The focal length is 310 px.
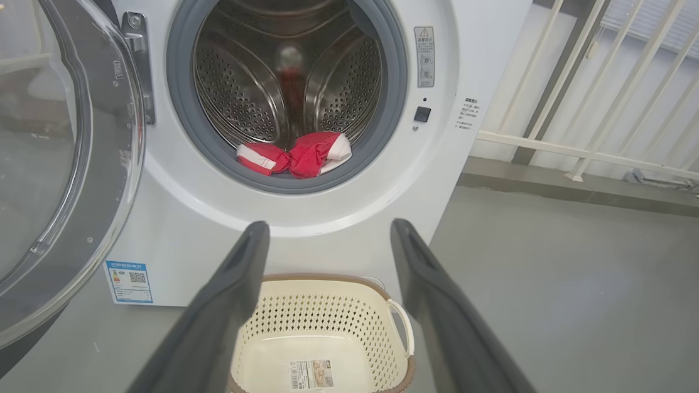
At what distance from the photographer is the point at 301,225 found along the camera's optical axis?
55.7 centimetres

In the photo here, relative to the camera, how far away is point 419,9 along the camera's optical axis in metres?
0.414

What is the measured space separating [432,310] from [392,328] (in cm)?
53.0

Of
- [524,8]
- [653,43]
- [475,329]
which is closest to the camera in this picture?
[475,329]

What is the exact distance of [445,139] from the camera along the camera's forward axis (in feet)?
1.641

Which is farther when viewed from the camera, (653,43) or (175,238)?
(653,43)

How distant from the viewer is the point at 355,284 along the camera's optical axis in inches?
24.10

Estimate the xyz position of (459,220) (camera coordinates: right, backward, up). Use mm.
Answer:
(434, -1237, -98)

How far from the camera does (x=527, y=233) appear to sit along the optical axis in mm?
1258

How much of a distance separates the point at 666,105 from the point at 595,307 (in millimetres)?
1257

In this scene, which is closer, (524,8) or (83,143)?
(83,143)

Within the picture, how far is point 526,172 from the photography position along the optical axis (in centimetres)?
170.0

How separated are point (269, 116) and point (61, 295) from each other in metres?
0.653

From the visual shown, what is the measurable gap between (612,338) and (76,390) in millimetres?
1222

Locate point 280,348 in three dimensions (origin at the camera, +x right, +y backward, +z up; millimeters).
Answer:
(-138, -597, -306)

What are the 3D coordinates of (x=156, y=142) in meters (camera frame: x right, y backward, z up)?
(-0.291, -0.441, 0.081)

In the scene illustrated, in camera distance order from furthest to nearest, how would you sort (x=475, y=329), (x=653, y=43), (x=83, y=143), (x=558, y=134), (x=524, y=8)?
(x=558, y=134) → (x=653, y=43) → (x=524, y=8) → (x=83, y=143) → (x=475, y=329)

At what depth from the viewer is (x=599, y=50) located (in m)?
1.387

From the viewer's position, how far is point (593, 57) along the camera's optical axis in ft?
4.607

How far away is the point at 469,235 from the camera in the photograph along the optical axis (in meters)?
1.152

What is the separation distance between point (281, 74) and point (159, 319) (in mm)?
630

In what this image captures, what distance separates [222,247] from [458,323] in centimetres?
53.5

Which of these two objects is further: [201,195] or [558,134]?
[558,134]
